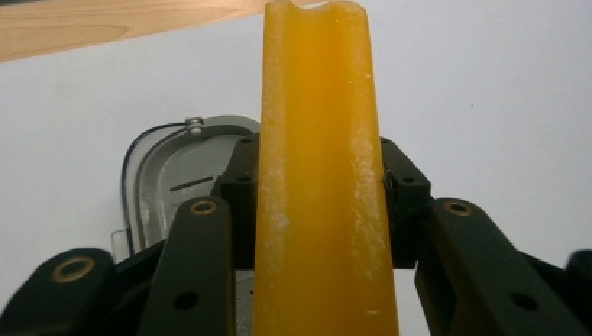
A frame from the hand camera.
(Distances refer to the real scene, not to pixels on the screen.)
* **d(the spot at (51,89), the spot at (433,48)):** 11.9 inches
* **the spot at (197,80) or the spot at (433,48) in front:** The spot at (197,80)
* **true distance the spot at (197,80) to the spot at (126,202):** 4.2 inches
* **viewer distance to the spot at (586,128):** 11.1 inches
